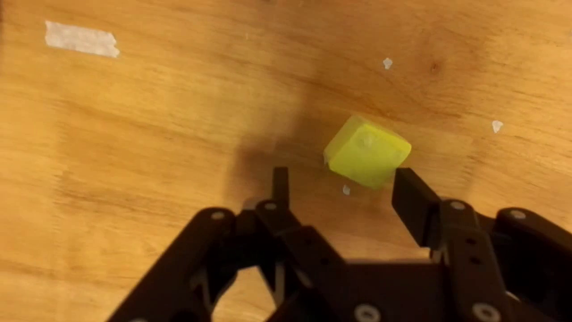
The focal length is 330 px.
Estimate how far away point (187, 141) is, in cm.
20.1
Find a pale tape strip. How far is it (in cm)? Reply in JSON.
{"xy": [81, 39], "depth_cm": 18.8}
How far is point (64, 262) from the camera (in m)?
0.23
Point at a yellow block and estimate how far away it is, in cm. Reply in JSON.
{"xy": [369, 154], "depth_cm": 17.5}
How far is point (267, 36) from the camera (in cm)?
18.2
